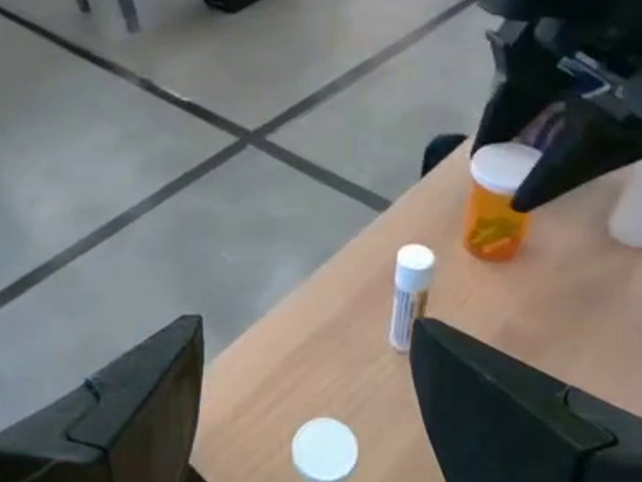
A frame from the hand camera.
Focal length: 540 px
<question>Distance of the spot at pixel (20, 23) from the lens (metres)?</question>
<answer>3.267</answer>
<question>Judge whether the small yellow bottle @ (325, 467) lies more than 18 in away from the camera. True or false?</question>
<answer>False</answer>
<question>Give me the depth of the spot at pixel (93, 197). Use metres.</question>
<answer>1.981</answer>
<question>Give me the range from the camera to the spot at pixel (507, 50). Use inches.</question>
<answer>12.7</answer>
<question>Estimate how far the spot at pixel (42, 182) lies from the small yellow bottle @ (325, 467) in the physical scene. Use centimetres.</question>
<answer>220.1</answer>
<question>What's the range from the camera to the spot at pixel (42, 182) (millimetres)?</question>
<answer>2066</answer>
